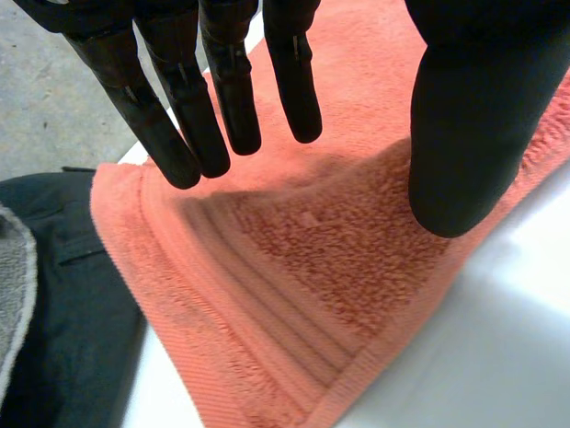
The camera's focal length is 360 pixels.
Measured in 3D, the distance from the point at (24,349) to the point at (163,391) is 8.7cm.
From the lens, the point at (169,387) is about 17.3cm away.
Of the point at (163,391) and the point at (51,92), the camera is closer to the point at (163,391).
